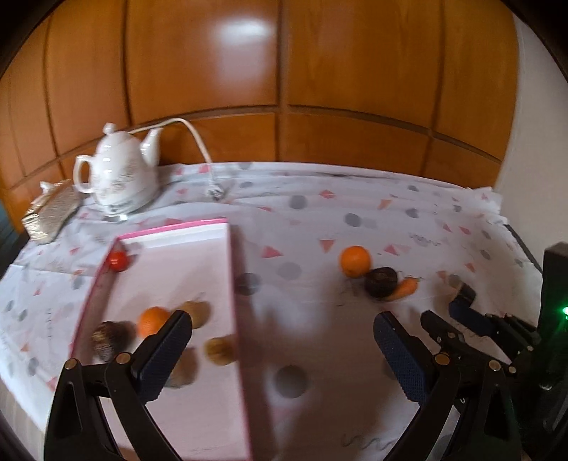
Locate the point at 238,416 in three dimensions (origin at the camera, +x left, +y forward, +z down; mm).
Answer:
(36, 137, 139)

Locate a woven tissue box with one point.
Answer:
(50, 213)

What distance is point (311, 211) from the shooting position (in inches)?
14.62

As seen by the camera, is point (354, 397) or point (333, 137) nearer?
point (354, 397)

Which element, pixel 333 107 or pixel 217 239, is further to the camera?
pixel 333 107

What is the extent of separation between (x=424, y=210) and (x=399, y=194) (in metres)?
0.078

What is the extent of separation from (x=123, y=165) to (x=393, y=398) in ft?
1.718

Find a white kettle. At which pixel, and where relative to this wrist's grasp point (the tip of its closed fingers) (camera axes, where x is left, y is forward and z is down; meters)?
(117,174), offset (0.308, 0.176, -0.172)

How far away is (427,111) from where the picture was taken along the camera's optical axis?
374mm

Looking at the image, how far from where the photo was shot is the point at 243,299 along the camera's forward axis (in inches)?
9.12

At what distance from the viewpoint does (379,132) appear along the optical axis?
17.02 inches

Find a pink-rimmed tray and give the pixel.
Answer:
(225, 248)

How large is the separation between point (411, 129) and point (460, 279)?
38.4 cm

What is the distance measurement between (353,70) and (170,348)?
1.753ft

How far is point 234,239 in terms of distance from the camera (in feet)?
0.981

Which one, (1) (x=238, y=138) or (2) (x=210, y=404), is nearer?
(2) (x=210, y=404)

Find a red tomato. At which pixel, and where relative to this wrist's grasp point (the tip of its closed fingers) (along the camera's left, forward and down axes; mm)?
(117, 261), offset (229, 110, -15)

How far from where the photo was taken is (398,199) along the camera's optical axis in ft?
1.227

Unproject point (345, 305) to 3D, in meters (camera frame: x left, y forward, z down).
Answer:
(-0.071, 0.233, 0.066)

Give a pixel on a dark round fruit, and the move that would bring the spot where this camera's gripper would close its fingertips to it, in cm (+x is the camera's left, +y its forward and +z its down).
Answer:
(107,340), offset (17.2, 1.7, 5.8)

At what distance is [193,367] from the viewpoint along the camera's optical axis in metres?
0.168

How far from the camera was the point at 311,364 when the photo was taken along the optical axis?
17.9 cm
